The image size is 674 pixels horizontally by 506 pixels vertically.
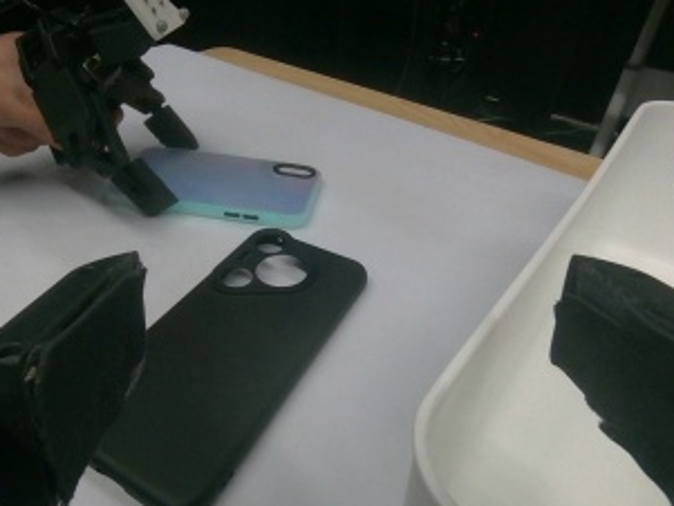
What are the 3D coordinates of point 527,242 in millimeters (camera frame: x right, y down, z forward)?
(123, -7, 327)

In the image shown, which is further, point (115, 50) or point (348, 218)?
point (348, 218)

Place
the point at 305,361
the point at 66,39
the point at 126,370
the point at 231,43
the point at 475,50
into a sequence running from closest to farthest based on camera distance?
1. the point at 126,370
2. the point at 305,361
3. the point at 66,39
4. the point at 231,43
5. the point at 475,50

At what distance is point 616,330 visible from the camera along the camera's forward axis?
0.081 metres

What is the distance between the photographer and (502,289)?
0.289 metres

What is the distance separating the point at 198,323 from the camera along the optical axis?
0.780 feet

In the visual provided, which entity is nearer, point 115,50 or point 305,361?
point 305,361

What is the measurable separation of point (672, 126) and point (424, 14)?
1358 mm

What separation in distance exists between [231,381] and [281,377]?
0.022m

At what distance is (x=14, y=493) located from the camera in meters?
0.063

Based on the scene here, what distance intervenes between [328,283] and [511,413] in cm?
10.9

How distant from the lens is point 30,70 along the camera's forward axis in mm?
271

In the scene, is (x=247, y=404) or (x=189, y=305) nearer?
(x=247, y=404)

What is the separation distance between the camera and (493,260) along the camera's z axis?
1.018ft

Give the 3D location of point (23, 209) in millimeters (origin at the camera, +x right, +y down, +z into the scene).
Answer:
(-219, -31, 321)

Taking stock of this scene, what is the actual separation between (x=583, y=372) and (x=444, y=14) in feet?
6.733

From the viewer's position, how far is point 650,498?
194mm

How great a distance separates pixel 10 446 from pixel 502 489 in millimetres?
182

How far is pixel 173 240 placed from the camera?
0.305 m

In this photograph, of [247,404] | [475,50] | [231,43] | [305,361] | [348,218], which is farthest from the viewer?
[475,50]

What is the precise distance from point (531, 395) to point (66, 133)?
0.291 meters

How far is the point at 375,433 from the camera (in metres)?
0.209

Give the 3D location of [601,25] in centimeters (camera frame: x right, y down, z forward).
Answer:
(88.2, -76.4, 169.6)
